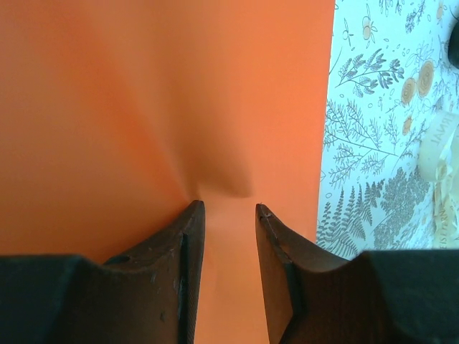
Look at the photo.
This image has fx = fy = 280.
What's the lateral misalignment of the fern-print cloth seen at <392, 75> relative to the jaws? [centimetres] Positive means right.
15.3
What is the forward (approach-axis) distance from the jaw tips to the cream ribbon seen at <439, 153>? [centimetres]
17.2
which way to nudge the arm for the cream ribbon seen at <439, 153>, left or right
right
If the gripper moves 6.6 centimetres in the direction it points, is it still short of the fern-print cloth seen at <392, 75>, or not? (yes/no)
Yes
